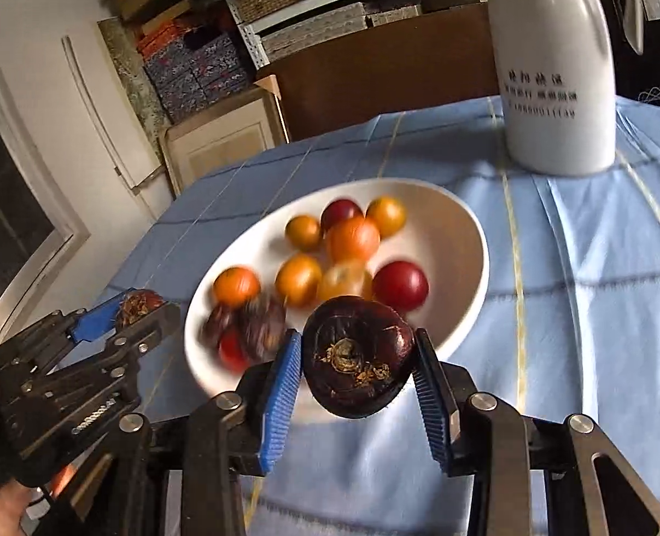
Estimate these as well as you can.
Depth reading at the surface at (344, 455)? I need it in centimeters. No need to be exact. Answer: Looks like 18cm.
Depth reading at the surface at (83, 183)? I need it in centimeters. No need to be exact. Answer: Looks like 107cm.
Depth reading at the plate at (465, 263)? I need it in centimeters. No need to be exact. Answer: Looks like 23cm.
Depth reading at the surface at (250, 292)? I need it in centimeters. No need to be exact. Answer: Looks like 29cm.
